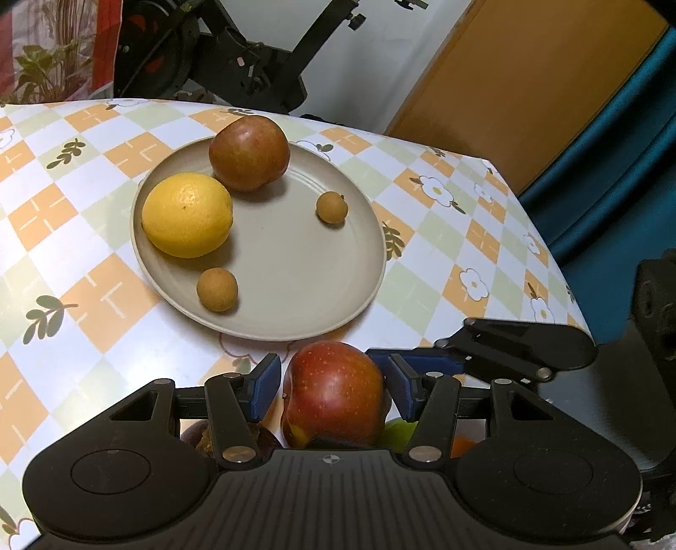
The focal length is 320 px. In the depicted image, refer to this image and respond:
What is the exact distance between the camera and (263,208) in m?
0.247

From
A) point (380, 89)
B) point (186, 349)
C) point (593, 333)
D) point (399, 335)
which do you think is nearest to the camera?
point (186, 349)

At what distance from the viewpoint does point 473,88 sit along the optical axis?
438 mm

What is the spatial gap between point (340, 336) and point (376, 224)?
0.329 ft

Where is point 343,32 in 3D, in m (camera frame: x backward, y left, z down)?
(-0.827, -0.040, -0.871)

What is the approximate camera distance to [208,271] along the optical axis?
178 mm

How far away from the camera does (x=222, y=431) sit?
0.066 meters

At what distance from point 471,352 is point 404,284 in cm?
12.6

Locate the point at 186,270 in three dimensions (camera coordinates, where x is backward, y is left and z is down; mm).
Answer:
(-193, 96, -11)

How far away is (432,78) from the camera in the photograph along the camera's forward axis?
44.7 cm

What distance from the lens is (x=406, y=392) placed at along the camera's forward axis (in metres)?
0.107

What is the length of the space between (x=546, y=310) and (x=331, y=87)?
1056mm

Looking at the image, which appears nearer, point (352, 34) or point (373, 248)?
point (373, 248)

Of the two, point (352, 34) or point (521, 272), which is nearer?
point (521, 272)

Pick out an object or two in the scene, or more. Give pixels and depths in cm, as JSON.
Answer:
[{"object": "counter", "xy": [85, 178], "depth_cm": 19.7}, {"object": "red apple", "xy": [334, 396], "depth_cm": 13.1}]

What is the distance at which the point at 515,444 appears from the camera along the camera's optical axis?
0.180ft

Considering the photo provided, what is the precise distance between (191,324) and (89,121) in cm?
26.6

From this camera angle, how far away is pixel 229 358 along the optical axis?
184mm
